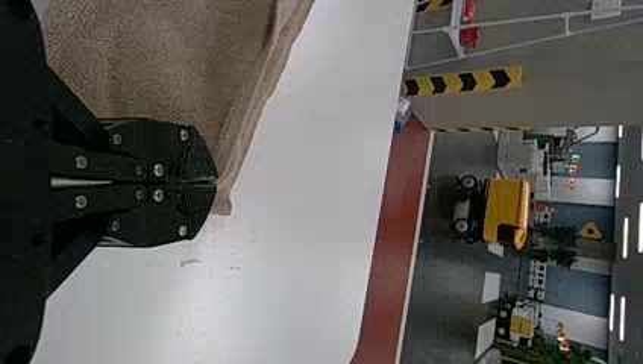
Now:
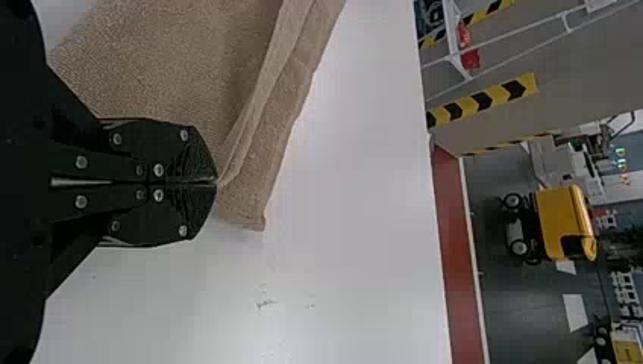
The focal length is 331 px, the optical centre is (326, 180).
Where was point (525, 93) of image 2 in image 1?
[509, 84]
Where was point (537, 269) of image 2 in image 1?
[471, 247]
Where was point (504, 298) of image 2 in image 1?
[434, 266]
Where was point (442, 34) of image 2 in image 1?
[448, 1]
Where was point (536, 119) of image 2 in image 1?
[511, 112]
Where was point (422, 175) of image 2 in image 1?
[379, 156]
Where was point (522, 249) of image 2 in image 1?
[463, 227]
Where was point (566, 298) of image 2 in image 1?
[487, 275]
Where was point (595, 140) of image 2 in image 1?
[558, 142]
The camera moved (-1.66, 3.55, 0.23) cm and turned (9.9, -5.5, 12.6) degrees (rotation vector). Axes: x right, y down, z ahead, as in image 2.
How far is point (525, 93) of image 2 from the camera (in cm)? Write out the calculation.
In image 1: (509, 84)
Lens distortion: small
Corrected for the turn = (509, 84) rotated by (-9.9, 5.5, -12.6) degrees = (523, 99)
Disparity in y = 99 - 93 = 6 px, too small to triangulate
Depth ~ 195.4 cm
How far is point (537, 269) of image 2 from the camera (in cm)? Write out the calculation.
In image 1: (471, 247)
Lens distortion: small
Corrected for the turn = (471, 247) rotated by (-9.9, 5.5, -12.6) degrees = (537, 273)
Disparity in y = 273 - 269 = 4 px, too small to triangulate
Depth ~ 434.8 cm
